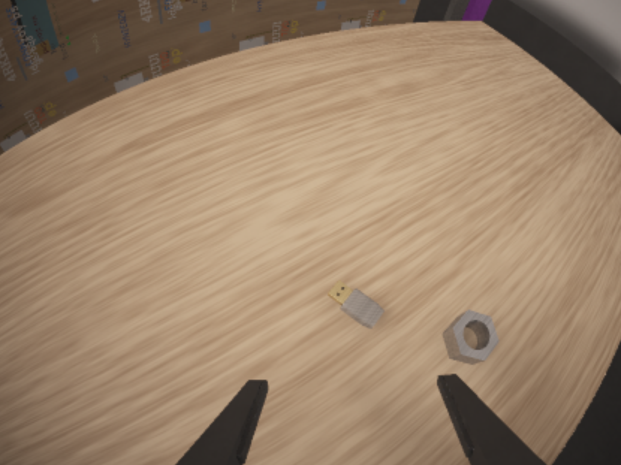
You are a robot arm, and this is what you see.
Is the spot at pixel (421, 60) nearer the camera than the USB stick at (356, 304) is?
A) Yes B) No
B
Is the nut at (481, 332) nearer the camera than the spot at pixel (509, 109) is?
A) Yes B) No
A
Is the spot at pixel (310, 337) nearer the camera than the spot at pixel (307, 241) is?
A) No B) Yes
B
